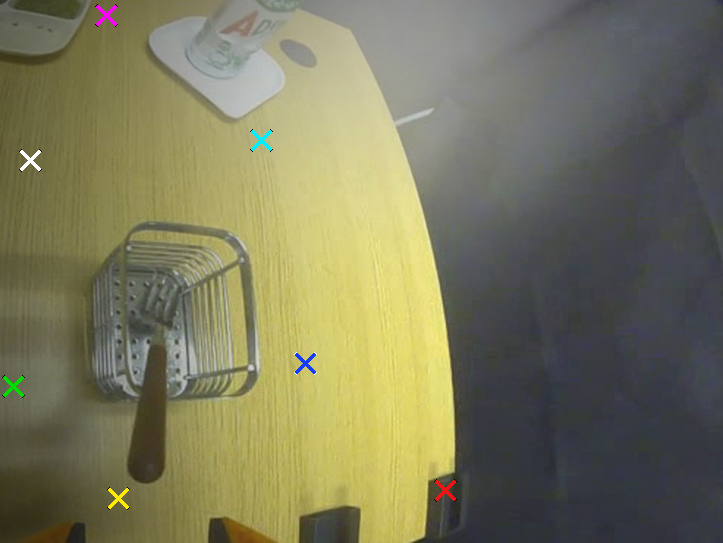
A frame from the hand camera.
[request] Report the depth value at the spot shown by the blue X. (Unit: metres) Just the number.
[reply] 0.411
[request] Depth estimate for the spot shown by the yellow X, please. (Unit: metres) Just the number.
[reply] 0.255
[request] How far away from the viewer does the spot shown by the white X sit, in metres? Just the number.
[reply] 0.298
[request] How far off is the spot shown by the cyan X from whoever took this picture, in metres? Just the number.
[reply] 0.484
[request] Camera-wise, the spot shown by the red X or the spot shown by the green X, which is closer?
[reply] spot shown by the green X
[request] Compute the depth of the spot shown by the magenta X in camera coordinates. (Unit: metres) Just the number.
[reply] 0.418
